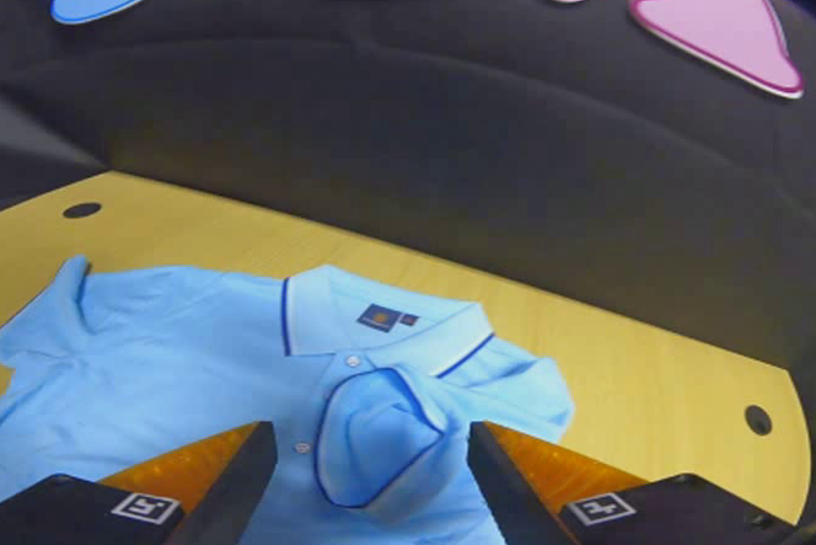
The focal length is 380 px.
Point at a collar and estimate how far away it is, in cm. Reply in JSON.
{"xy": [438, 345], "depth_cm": 29.5}
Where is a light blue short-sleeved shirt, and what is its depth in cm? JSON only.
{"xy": [165, 354], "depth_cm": 24.0}
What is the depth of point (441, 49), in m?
0.212
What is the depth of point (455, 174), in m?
0.309
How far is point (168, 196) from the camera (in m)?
0.437
